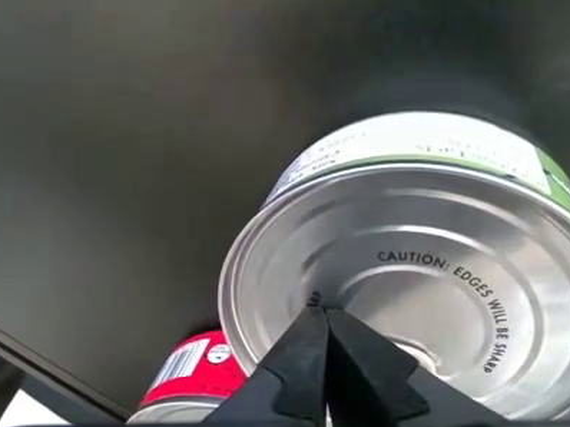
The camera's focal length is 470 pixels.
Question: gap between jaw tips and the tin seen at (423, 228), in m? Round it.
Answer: 0.03 m

